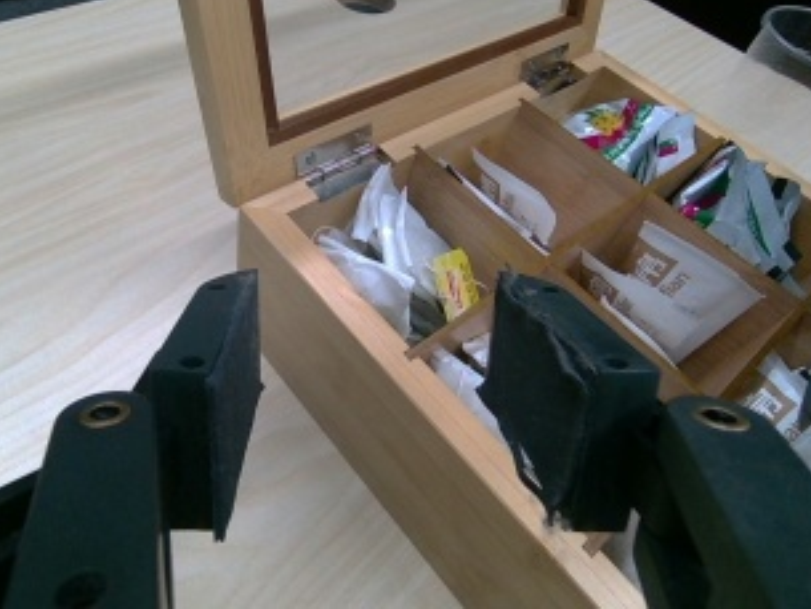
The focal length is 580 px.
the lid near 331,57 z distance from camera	0.21 m.
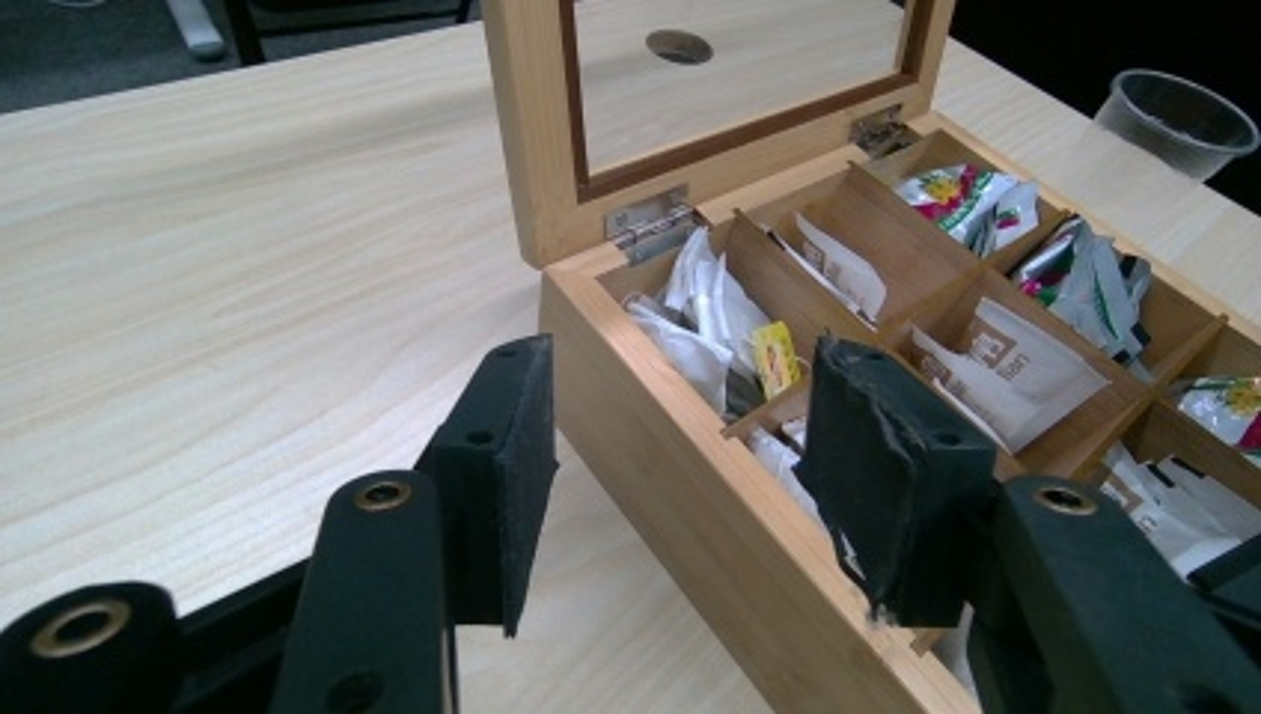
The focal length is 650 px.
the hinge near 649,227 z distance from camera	0.23 m.
